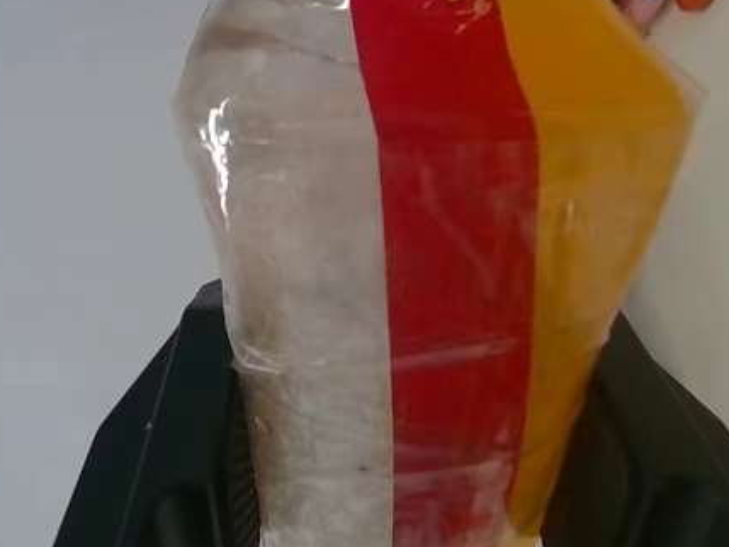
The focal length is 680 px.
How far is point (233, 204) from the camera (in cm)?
6.1
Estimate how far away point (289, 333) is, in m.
0.065
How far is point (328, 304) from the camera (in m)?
0.063
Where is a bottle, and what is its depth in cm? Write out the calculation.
Location: (456, 320)
Endpoints: (213, 225), (653, 225)
Apparent size = 653 − 213 = 440 px
Physical size ≈ 4.1 cm
Distance from the camera = focal length × physical size / apparent size = 680 × 4.1 / 440 = 6.3 cm
